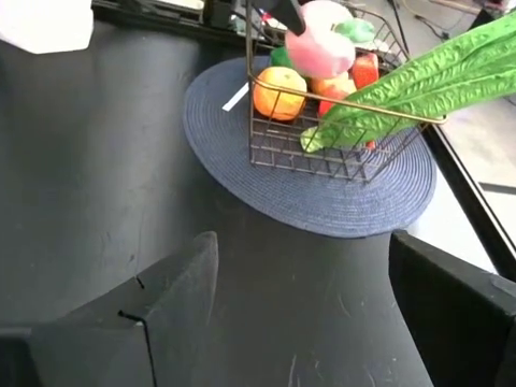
Input: From the camera's view, which way would the red pepper located at x=363, y=70 have to be slid to move it toward the gripper, left or right?
[a] right [b] left
Output: b
Input: Which side edge of the image, left or right, would the red pepper located at x=363, y=70 reach first if pushed sideways along the shortest route out?
[a] left [b] right
Output: b
